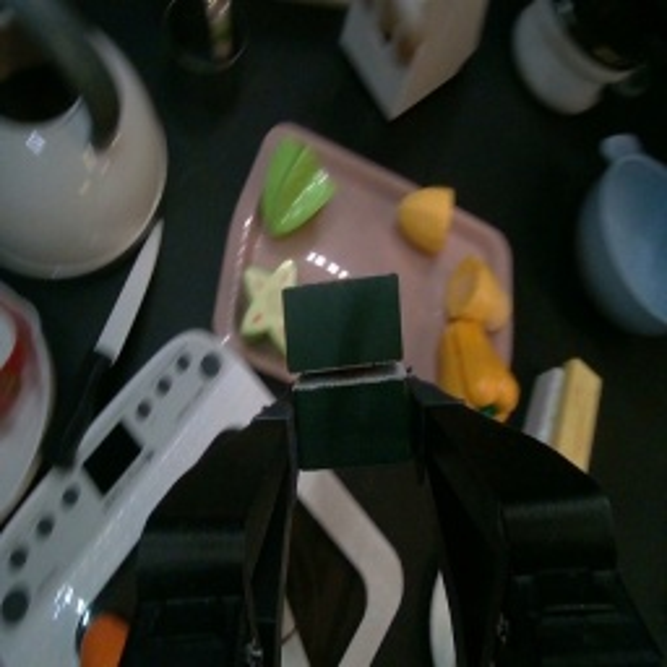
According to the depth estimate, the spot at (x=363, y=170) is thirty-two centimetres from the camera.
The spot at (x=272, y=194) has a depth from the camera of twenty-eight centimetres.
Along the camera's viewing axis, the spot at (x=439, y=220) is thirty centimetres out.
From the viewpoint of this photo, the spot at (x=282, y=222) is twenty-eight centimetres away.
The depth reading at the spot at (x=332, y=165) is thirty-one centimetres.
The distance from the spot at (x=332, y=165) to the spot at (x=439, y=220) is nine centimetres.
